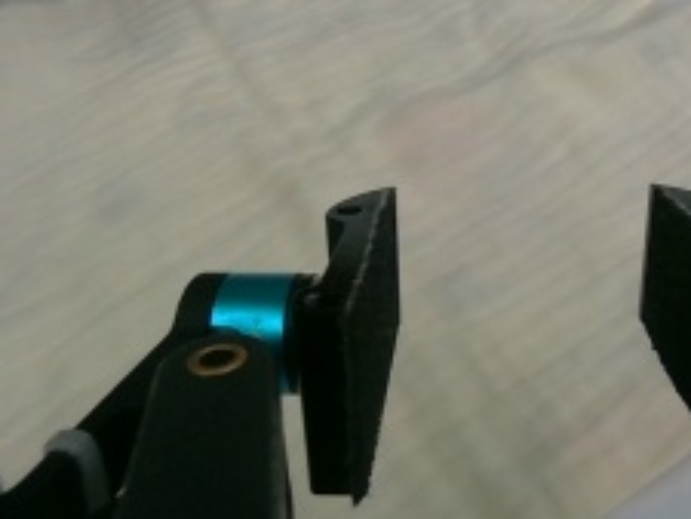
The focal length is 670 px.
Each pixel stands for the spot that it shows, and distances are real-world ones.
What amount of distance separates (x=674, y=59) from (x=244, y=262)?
0.168 meters

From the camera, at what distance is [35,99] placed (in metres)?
0.279

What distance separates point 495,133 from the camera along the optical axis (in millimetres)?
223

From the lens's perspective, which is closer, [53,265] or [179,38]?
[53,265]

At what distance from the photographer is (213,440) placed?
61mm

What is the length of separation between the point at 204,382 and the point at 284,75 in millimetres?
207

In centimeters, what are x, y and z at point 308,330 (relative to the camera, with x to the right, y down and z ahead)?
(-0.4, 0.8, 7.6)

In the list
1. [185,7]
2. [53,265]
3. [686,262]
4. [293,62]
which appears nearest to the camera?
[686,262]

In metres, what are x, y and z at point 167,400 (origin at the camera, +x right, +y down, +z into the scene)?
(-0.016, 0.013, 0.067)

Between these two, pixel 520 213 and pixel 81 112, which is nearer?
pixel 520 213

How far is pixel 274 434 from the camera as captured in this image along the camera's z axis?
0.202 feet

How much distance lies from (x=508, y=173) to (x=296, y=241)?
7.2 centimetres

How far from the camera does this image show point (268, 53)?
268mm

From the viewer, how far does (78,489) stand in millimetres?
68

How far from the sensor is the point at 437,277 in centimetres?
19.8

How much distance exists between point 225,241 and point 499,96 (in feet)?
0.350

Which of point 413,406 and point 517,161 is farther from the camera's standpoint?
point 517,161

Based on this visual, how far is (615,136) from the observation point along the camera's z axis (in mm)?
213

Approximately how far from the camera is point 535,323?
18.4 cm

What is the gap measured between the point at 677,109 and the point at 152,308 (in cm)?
18.3

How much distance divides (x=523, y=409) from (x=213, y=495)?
5.17 inches

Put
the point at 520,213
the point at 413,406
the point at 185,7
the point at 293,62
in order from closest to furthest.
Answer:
the point at 413,406, the point at 520,213, the point at 293,62, the point at 185,7

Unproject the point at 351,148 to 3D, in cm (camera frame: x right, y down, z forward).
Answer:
(0.3, -3.8, 23.2)
